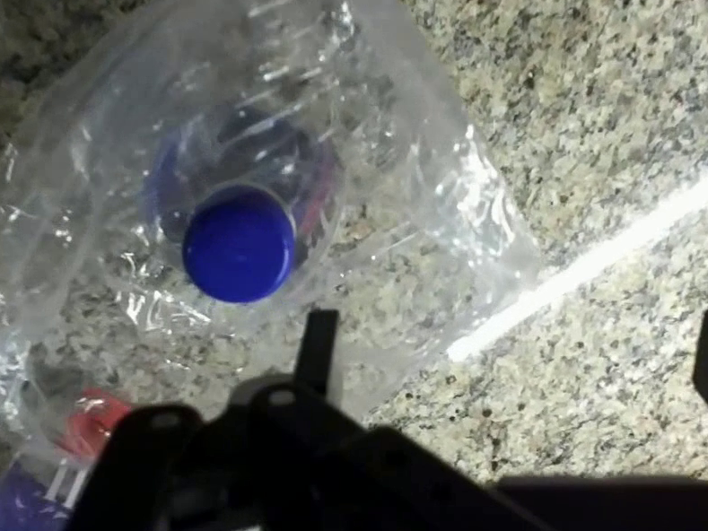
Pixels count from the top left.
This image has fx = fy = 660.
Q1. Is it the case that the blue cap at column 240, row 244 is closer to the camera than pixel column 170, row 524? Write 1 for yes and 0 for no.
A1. 0

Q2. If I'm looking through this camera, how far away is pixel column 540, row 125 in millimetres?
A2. 361 mm

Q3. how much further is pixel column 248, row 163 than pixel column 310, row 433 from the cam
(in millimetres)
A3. 123 mm

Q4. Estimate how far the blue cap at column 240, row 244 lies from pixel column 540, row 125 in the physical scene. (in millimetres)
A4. 234 mm

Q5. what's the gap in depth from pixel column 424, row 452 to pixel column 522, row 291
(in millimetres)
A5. 301 mm

